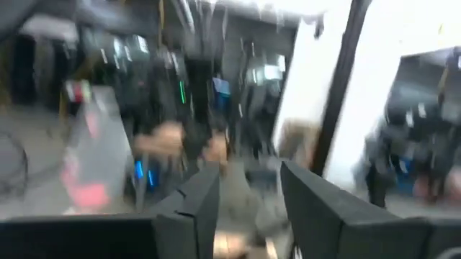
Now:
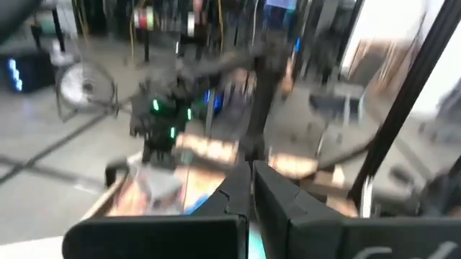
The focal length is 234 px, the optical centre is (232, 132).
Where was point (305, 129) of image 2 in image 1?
[243, 205]
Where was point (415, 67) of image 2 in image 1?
[318, 141]
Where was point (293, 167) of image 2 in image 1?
[225, 245]
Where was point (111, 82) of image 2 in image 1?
[22, 153]
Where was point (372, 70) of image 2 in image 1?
[296, 146]
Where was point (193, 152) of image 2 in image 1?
hidden
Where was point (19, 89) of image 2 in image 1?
out of view
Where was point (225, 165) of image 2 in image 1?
hidden
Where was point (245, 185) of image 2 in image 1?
on the gripper
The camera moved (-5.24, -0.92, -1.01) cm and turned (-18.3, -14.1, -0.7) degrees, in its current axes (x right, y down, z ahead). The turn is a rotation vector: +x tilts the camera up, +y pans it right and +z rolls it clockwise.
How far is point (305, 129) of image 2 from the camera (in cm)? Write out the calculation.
Match in image 1: (243, 205)
Lens distortion: small
With the camera's turn undone = (243, 205) rotated by (18.3, 14.1, 0.7) degrees = (301, 130)
Shift in x = 301 − 305 = -4 px, too small to triangulate
Depth ≈ 312.5 cm
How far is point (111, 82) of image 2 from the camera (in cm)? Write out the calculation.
Match in image 1: (22, 153)
Lens distortion: small
With the camera's turn undone = (22, 153) rotated by (18.3, 14.1, 0.7) degrees = (106, 78)
Shift in x = 106 − 111 = -5 px, too small to triangulate
Depth ≈ 277.1 cm
